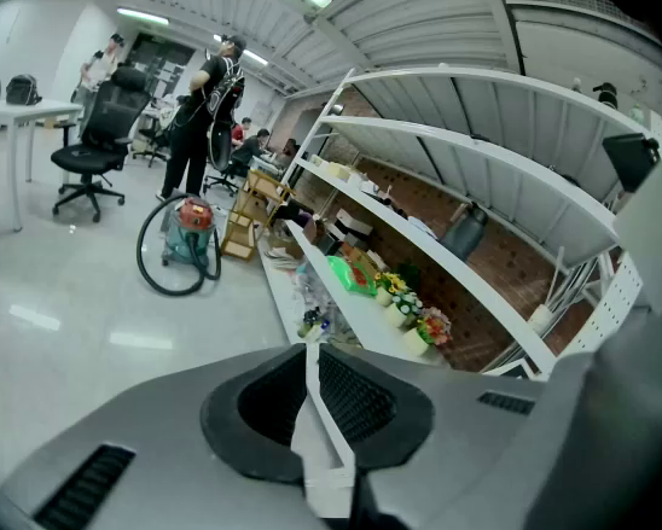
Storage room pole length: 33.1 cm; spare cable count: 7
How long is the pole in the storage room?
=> The pole in the storage room is 33.1 cm long.
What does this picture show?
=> It shows an office or workshop seen past a gripper, with a tilted-looking white shelf unit on the right and people, chairs and a vacuum cleaner on the left.
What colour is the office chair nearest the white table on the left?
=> The chair is black.
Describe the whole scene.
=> A wide-angle view looks out over a gripper into a bright indoor workspace with a shiny pale floor. White shelves holding potted flowers and assorted items stand on the right in front of a brick wall. On the left there are tables, chairs and several people, including one standing with something strapped to their back.
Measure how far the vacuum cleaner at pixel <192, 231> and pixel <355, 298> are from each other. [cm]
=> 108.8
